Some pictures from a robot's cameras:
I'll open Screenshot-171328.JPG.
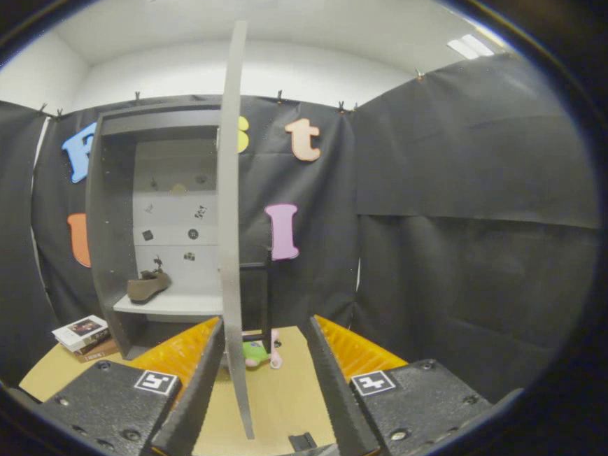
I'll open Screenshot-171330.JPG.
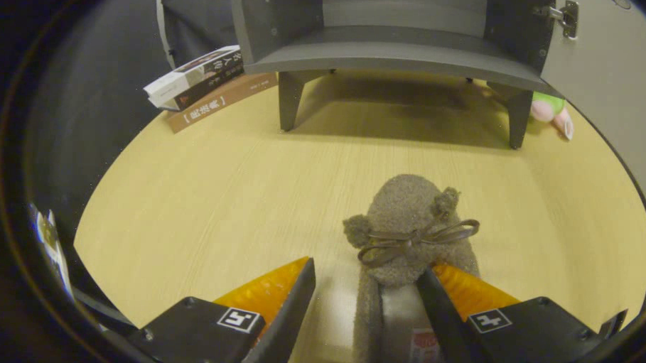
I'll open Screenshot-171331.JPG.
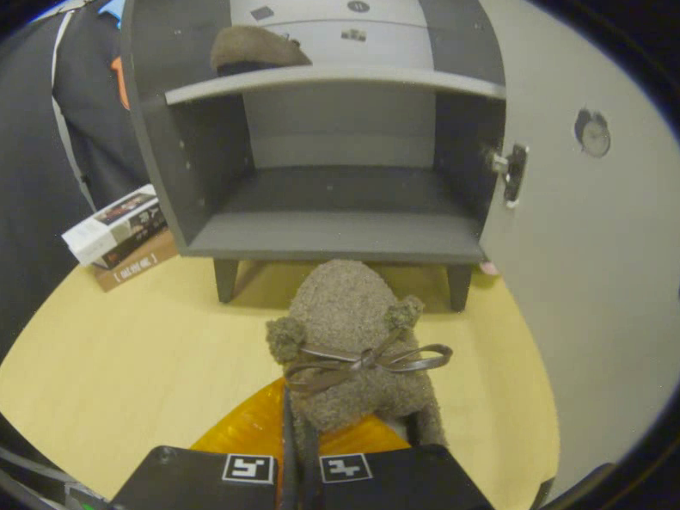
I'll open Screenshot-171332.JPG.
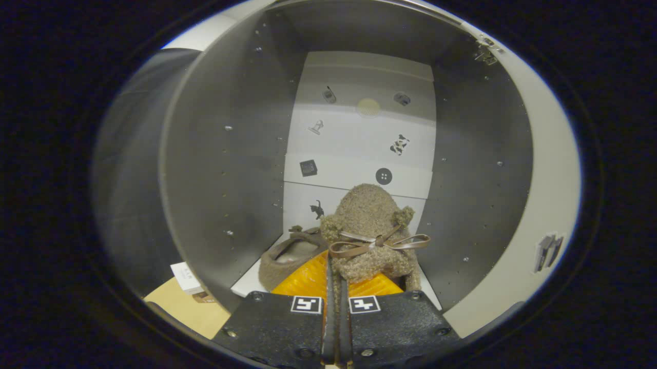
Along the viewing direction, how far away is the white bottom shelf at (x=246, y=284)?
Depth: 21.5 centimetres.
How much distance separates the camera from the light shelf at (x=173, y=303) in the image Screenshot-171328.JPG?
The camera is 54.5 centimetres from the light shelf at (x=173, y=303) in the image Screenshot-171328.JPG.
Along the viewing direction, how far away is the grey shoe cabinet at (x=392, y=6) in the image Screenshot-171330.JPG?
Its depth is about 32.6 centimetres.
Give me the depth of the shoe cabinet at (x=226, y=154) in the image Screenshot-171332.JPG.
The depth is 18.5 centimetres.
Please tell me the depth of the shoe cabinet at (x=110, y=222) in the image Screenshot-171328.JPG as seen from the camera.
It's 49.7 centimetres away.
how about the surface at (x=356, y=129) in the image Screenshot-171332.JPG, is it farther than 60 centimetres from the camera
No.
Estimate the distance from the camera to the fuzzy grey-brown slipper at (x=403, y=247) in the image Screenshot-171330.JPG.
Roughly 13.2 centimetres.
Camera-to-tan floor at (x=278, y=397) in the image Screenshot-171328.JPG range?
Close to 50.9 centimetres.
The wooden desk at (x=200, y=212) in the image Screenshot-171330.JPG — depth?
25.4 centimetres.
